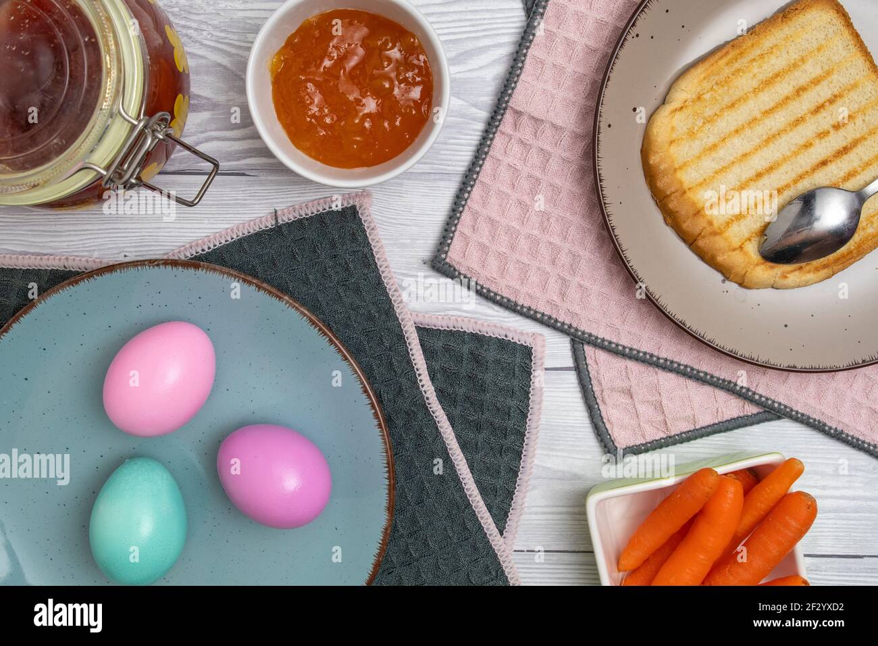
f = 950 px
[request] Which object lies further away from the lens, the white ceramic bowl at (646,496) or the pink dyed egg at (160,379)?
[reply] the white ceramic bowl
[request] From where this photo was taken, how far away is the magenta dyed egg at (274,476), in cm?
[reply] 41.2 cm
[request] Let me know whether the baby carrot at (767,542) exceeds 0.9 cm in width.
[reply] yes
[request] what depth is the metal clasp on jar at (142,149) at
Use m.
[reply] 0.364 m
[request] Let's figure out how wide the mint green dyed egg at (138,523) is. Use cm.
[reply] 4.2 cm
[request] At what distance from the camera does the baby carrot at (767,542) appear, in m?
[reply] 0.454 m
